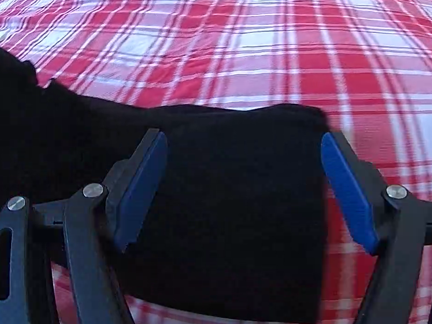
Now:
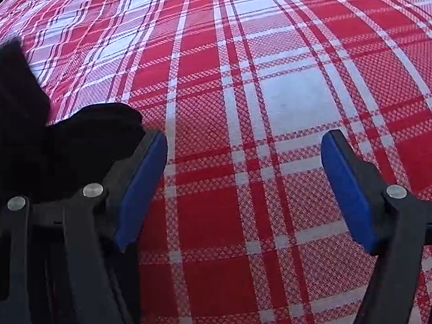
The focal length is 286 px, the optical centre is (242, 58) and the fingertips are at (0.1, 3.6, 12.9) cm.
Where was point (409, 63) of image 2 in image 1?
out of view
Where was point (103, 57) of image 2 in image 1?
[242, 46]
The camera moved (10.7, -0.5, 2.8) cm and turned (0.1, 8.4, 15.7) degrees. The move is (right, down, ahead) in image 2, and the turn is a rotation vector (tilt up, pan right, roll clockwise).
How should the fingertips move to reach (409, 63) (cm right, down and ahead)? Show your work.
In image 1: out of view, so can't triangulate
Depth ≈ 17.5 cm
Right of the camera ≈ 11.7 cm
Down from the camera ≈ 0.3 cm
Offset = (right, down, depth) − fingertips = (11.7, 0.3, 17.5) − (0.1, 3.6, 12.9) = (11.6, -3.3, 4.6) cm
Between the fingers? no
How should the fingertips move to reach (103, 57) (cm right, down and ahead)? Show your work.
In image 1: (242, 46)
Lens distortion: too large to triangulate
Depth ≈ 29.5 cm
Right of the camera ≈ -15.6 cm
Down from the camera ≈ -0.1 cm
Offset = (right, down, depth) − fingertips = (-15.6, -0.1, 29.5) − (0.1, 3.6, 12.9) = (-15.7, -3.7, 16.6) cm
Between the fingers? no
